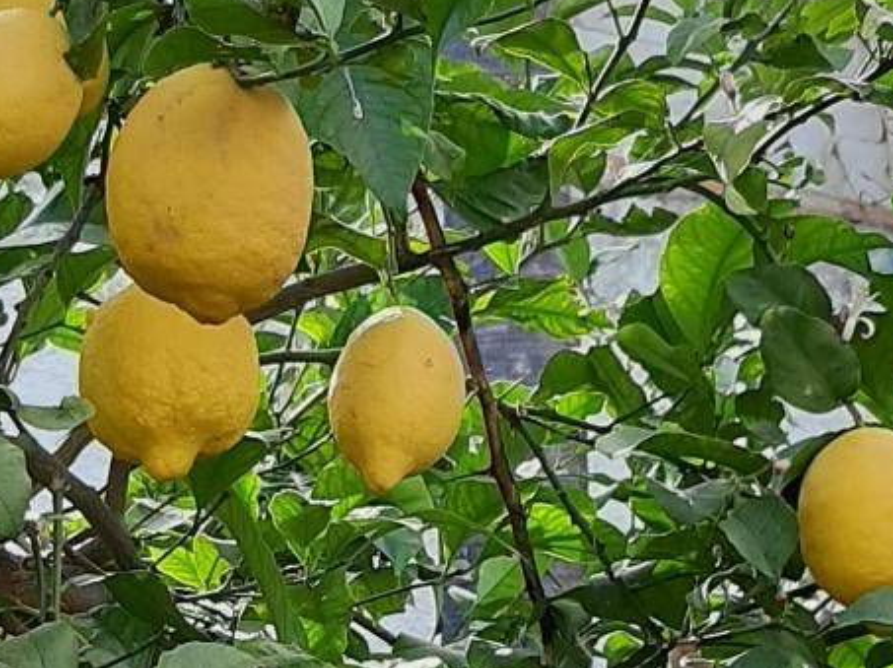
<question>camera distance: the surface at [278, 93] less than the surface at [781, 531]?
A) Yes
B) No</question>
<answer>A) Yes</answer>
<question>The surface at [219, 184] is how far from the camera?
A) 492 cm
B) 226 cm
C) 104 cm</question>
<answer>C) 104 cm</answer>
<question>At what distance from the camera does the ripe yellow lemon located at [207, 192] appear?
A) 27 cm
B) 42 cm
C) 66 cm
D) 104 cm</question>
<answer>D) 104 cm</answer>
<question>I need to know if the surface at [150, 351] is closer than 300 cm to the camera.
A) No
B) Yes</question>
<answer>B) Yes</answer>
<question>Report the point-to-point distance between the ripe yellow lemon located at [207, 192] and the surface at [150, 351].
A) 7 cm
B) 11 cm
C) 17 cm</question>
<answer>B) 11 cm</answer>
